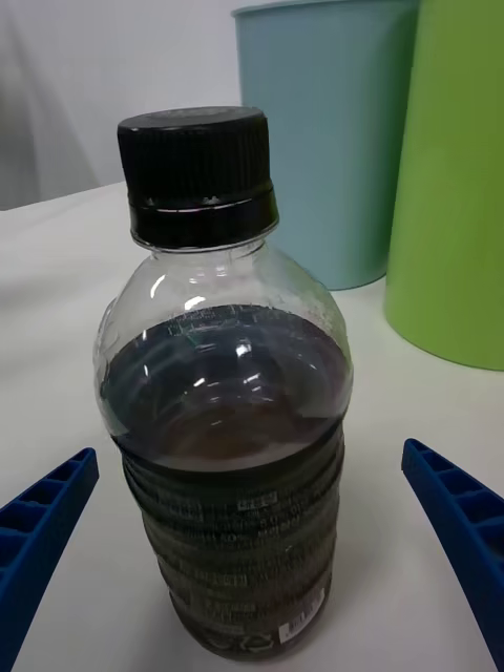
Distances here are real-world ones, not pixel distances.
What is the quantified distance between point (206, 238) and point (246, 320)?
1.9 cm

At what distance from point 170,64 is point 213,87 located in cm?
9.9

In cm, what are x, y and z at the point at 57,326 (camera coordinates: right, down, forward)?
(-17.4, -1.2, 37.6)

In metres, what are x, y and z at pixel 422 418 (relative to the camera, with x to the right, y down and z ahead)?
(0.109, 0.049, 0.257)

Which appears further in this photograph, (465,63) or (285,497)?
(465,63)

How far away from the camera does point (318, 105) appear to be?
0.297 meters

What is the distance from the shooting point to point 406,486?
21.7cm

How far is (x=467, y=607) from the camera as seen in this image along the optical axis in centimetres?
16.9

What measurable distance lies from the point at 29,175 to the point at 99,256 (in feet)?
2.977

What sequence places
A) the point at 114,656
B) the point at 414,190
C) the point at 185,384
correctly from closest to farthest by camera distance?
the point at 185,384 < the point at 114,656 < the point at 414,190

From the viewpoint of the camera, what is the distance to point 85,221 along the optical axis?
24.57 inches

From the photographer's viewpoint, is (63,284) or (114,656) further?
(63,284)

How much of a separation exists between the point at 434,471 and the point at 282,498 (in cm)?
5.0

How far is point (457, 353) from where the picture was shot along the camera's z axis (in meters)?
0.292

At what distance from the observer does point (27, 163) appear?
117.2cm

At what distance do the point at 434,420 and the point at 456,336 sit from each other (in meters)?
0.068

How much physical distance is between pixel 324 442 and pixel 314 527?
33 millimetres

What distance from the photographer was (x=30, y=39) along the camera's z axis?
86.8 cm

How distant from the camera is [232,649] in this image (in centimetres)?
14.8

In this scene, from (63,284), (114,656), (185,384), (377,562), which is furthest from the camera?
(63,284)

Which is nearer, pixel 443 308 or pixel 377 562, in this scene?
pixel 377 562

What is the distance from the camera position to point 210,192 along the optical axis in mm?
76

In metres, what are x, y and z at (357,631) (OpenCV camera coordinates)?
(0.044, 0.118, 0.164)
